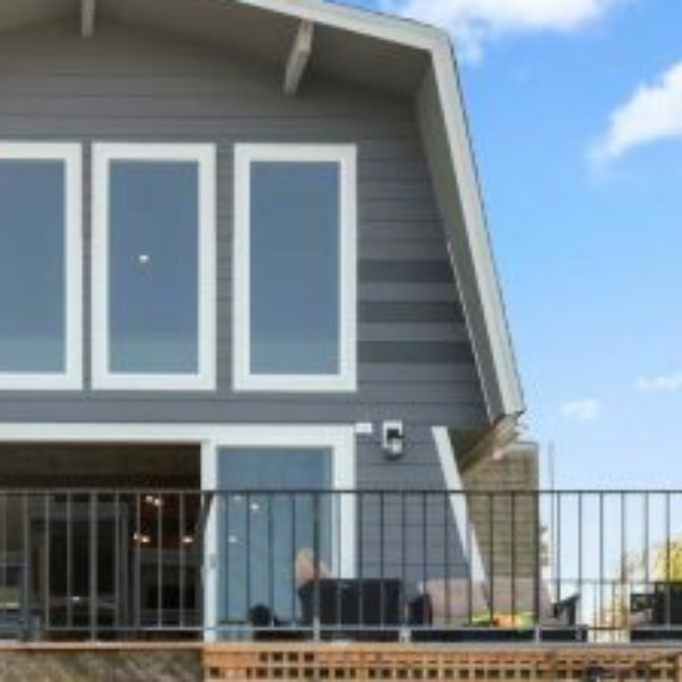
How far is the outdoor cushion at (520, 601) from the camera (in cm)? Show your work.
Endpoints: (488, 598), (552, 598)
True size ~ 35.6 cm
Apparent size = 552 - 488 = 64 px
Focal length ~ 1790 px
Depth = focal length * true size / apparent size = 1790 * 35.6 / 64 = 995.7 cm
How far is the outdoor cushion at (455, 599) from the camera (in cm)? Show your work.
Endpoints: (421, 587), (486, 587)
True size ~ 35.3 cm
Apparent size = 486 - 421 = 65 px
Depth = focal length * true size / apparent size = 1790 * 35.3 / 65 = 972.1 cm
